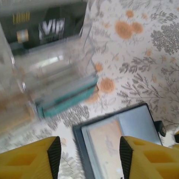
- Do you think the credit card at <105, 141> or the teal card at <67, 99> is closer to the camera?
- Pretty sure it's the teal card.
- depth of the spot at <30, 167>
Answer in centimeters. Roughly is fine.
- 6 cm or so.
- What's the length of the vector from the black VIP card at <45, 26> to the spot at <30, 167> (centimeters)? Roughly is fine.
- I'd say 14 cm.
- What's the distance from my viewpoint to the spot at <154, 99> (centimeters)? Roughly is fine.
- 31 cm.
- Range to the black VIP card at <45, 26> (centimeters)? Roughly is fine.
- The camera is 15 cm from the black VIP card at <45, 26>.
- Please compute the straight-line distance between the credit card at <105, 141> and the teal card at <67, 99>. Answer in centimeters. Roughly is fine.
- Roughly 10 cm.
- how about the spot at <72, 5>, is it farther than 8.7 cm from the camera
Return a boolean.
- True
